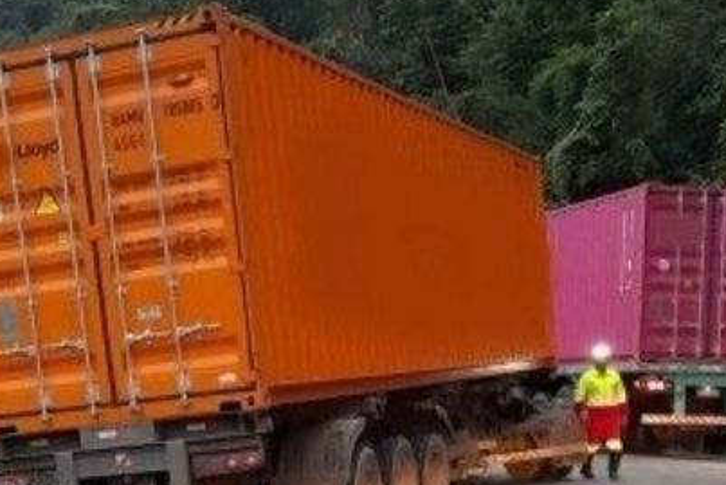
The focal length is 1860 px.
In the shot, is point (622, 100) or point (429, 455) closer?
point (429, 455)

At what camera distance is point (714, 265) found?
2784cm

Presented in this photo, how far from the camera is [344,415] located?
14.4m

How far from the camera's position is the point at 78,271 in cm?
1312

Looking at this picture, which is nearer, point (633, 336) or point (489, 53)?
point (633, 336)

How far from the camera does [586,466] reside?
22738mm

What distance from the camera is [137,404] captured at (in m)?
12.9

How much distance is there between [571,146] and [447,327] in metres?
31.0

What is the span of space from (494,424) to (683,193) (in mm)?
7473

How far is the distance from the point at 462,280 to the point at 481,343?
117 cm

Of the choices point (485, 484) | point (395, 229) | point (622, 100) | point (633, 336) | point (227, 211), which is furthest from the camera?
point (622, 100)

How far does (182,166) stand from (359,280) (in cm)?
253

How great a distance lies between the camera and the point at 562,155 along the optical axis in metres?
48.3

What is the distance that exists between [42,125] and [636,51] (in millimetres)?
34663

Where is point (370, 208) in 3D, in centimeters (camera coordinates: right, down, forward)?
(6, -28, 1535)

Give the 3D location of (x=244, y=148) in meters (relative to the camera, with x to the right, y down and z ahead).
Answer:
(-0.82, -0.65, 12.81)

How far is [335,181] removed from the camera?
1454 centimetres

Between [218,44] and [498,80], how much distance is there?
46.0m

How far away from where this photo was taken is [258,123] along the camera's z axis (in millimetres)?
13126

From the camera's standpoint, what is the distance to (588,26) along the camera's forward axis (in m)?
57.0

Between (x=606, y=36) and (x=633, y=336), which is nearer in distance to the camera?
(x=633, y=336)

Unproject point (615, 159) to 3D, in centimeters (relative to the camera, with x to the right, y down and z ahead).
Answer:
(637, -210, 4763)

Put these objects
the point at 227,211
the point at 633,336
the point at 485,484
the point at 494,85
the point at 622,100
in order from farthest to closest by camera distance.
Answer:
1. the point at 494,85
2. the point at 622,100
3. the point at 633,336
4. the point at 485,484
5. the point at 227,211
